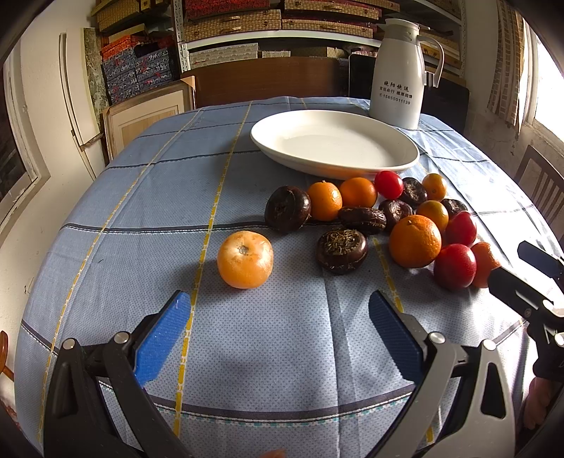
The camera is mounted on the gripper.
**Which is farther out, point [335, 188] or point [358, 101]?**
Point [358, 101] is farther.

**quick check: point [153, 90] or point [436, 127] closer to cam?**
The nearer one is point [436, 127].

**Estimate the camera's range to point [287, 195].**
18.7 cm.

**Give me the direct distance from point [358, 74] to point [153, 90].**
Around 118.2 cm, point to point.

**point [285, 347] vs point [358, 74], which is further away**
Point [358, 74], it's more distant.

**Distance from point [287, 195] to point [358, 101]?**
~61.1 cm

